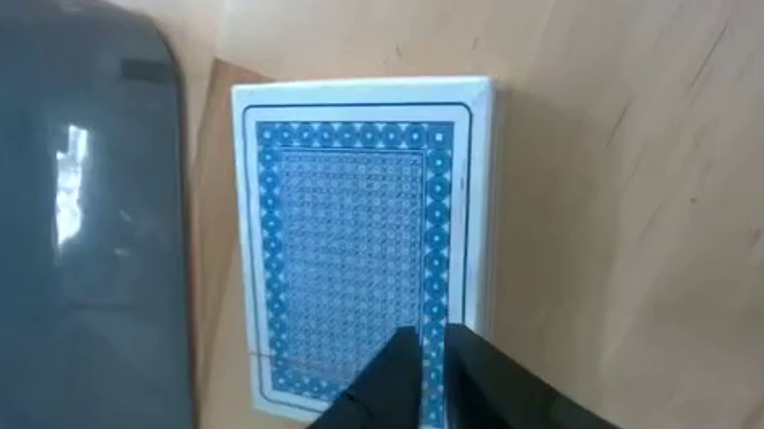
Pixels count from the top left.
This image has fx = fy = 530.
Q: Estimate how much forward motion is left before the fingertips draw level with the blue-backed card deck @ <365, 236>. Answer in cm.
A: Roughly 2.4 centimetres.
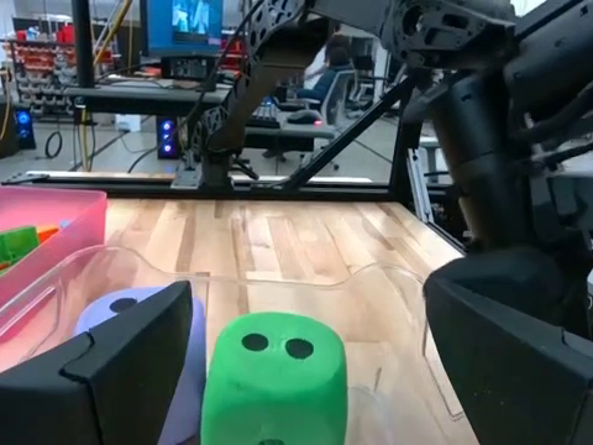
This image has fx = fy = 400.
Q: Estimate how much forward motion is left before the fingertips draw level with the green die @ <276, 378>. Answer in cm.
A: Roughly 7.6 centimetres.
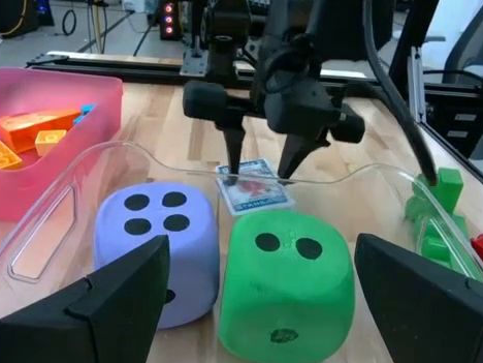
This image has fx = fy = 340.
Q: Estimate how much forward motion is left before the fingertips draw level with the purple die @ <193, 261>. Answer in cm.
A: Roughly 9.2 centimetres.
